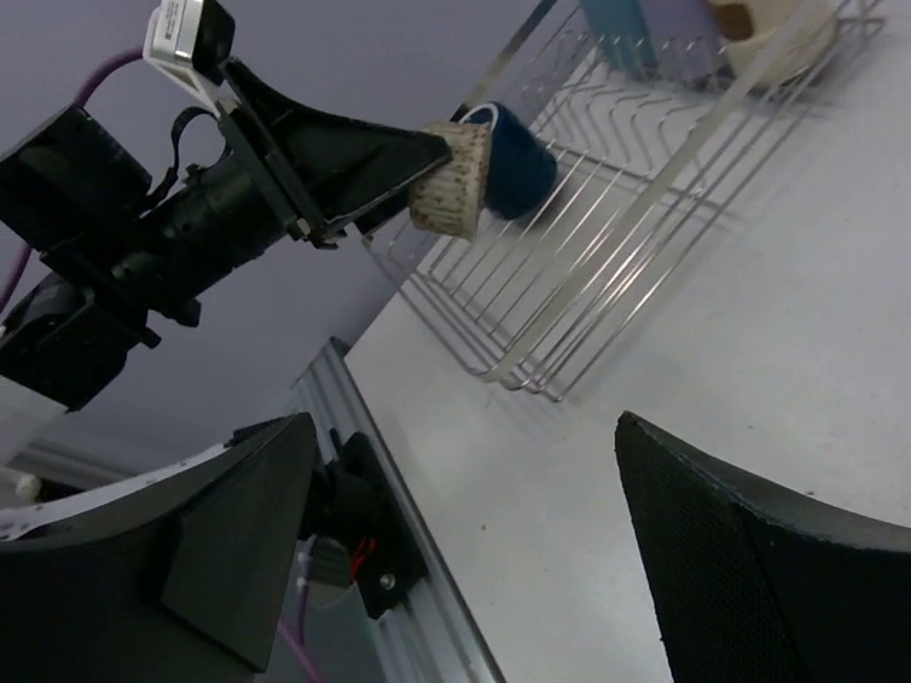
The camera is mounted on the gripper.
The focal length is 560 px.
Dragging both straight at the camera, does the held cup @ (453, 178) reach it before the navy cup @ (515, 160)?
yes
If the gripper sweeps from the far left of the camera view to the far right, does it pass the navy cup @ (515, 160) before or after passing its current position?
after
